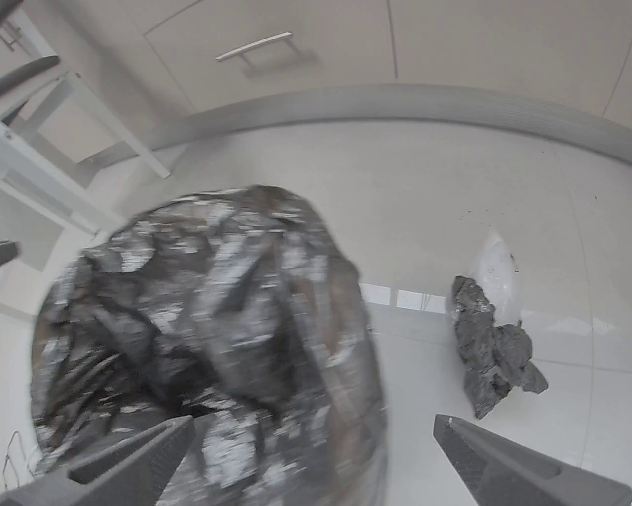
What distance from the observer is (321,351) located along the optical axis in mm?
88

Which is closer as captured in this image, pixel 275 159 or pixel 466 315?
pixel 466 315

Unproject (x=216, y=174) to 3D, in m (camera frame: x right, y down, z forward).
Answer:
(-0.240, -0.195, 0.595)

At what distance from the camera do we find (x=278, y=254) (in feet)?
0.35

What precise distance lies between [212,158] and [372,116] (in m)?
0.41

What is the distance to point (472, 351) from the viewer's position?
21.2cm

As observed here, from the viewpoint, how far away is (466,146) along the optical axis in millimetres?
445

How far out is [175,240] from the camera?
0.445ft

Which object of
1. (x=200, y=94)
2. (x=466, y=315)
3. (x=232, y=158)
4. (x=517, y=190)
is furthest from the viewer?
(x=232, y=158)

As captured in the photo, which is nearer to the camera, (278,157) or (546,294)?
(546,294)

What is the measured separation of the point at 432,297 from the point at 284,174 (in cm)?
37.0

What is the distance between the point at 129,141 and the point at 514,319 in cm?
84.0

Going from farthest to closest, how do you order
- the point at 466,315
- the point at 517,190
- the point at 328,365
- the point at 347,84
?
the point at 347,84
the point at 517,190
the point at 466,315
the point at 328,365

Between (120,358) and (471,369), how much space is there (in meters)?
0.31

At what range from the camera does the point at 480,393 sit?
7.21 inches

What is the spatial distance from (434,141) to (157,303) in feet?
1.75

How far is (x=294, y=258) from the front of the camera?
10.6cm

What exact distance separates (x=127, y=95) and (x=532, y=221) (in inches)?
36.37

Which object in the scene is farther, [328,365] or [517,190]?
[517,190]

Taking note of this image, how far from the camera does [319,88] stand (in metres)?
0.46

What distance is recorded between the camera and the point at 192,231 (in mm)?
133

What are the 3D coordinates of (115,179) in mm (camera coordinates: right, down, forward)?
(-753, -303, 811)

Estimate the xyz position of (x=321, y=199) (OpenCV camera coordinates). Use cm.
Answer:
(1.1, -9.7, 46.1)
